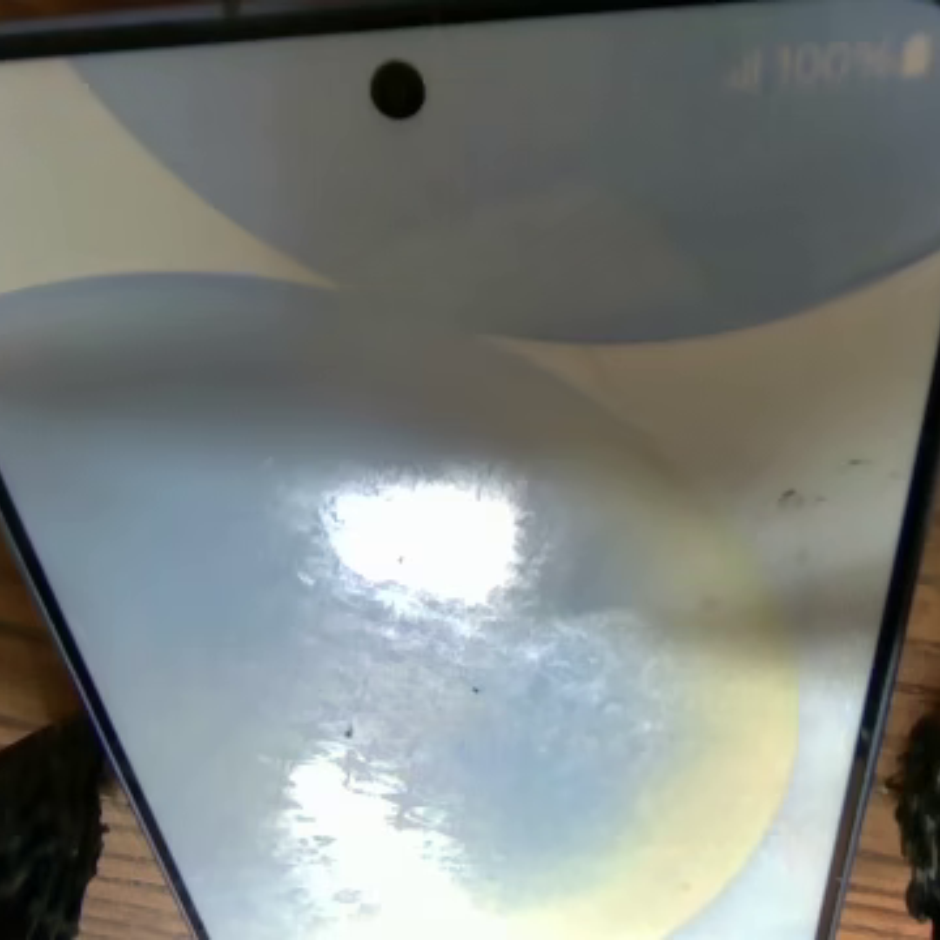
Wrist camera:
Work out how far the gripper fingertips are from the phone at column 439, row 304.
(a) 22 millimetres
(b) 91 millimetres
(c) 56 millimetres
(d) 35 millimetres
c
